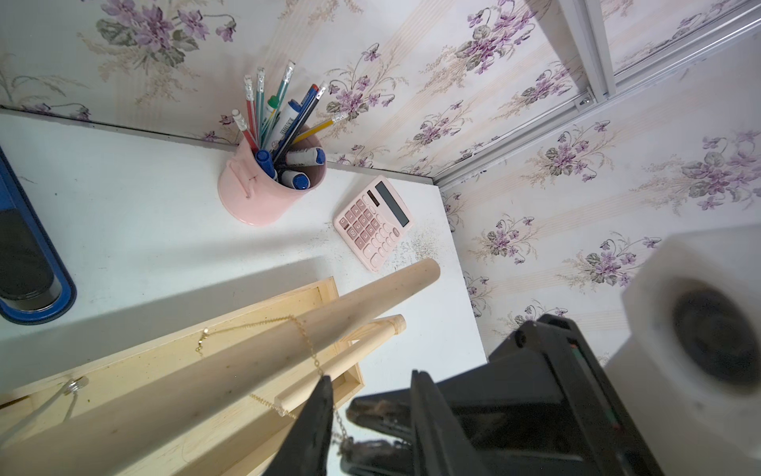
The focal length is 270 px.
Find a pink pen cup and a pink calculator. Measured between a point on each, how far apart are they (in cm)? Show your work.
Pink pen cup: pixel (257, 200), depth ≈ 30.7 cm
Pink calculator: pixel (373, 222), depth ≈ 49.8 cm
Difference in the image plane ≈ 13.3 cm
Depth difference = 49.8 - 30.7 = 19.1 cm
Straight-line distance = √(difference in the image plane² + depth difference²) = √(13.3² + 19.1²) = 23.3 cm
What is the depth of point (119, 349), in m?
0.246
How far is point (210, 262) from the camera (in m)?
0.316
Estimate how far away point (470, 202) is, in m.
0.751
